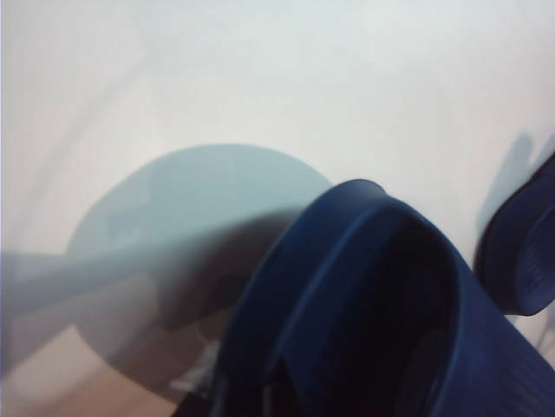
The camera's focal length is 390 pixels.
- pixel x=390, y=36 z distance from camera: 191 millimeters
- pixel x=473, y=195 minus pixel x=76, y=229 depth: 135 millimeters
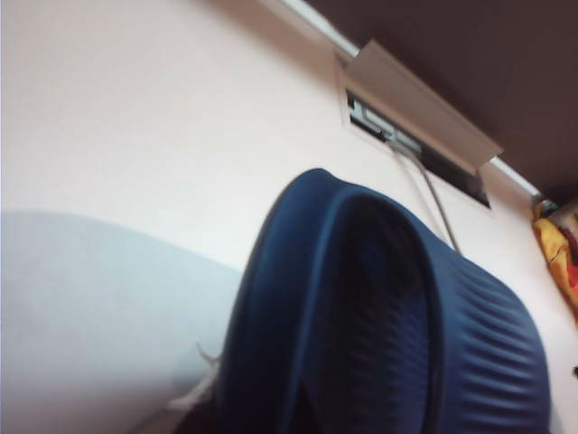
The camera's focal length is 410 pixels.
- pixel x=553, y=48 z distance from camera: 558 millimeters
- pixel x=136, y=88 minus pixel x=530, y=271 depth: -434 millimeters
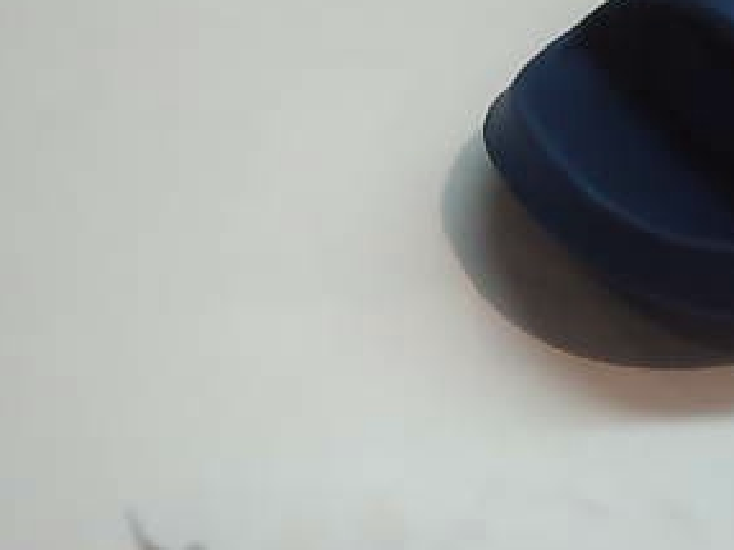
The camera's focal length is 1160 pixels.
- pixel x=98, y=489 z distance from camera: 240 millimeters
